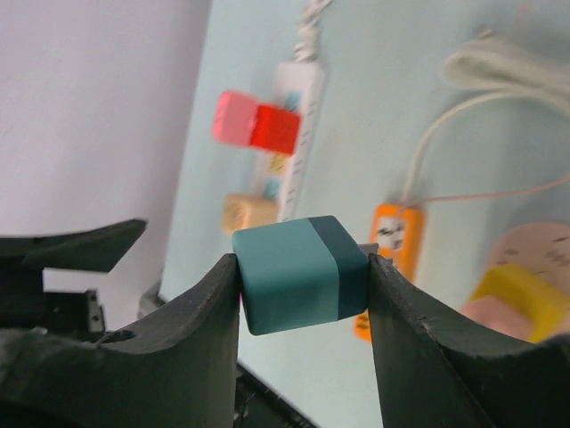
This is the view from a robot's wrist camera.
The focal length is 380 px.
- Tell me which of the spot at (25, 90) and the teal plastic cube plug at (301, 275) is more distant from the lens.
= spot at (25, 90)
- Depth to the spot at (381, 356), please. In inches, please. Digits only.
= 4
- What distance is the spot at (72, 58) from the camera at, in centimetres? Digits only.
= 71
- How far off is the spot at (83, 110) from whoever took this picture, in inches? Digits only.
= 29
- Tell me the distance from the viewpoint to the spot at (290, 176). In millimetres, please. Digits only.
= 544
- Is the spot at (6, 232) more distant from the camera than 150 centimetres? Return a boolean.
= False
